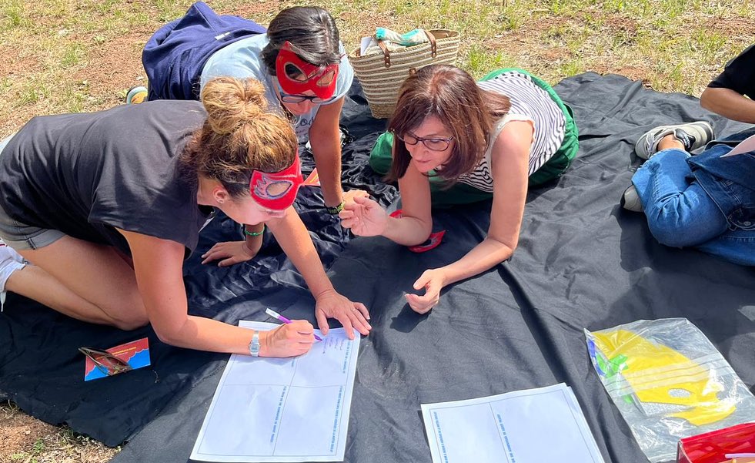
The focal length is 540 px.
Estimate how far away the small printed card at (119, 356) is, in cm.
221.5
